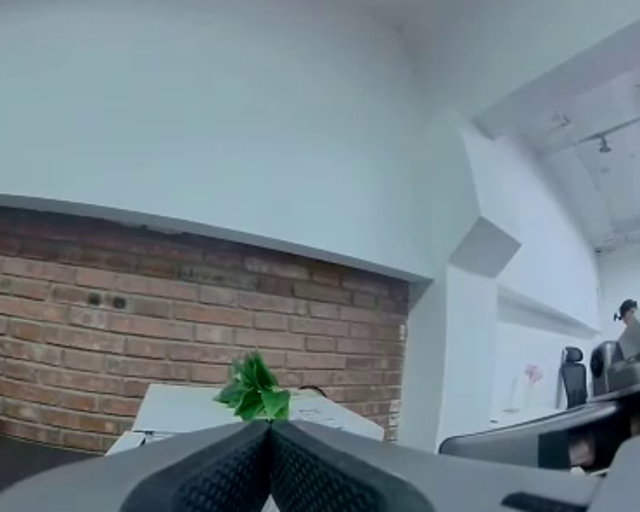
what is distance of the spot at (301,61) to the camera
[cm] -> Estimated at 95.3 centimeters.
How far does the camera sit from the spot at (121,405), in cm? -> That's 49.1 centimeters.
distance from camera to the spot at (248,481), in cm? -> 7.3 centimeters from the camera.
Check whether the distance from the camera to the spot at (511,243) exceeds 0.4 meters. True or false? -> true
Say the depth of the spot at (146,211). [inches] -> It's 21.3 inches away.
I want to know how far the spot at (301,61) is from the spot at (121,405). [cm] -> It comes to 134.7 centimeters.
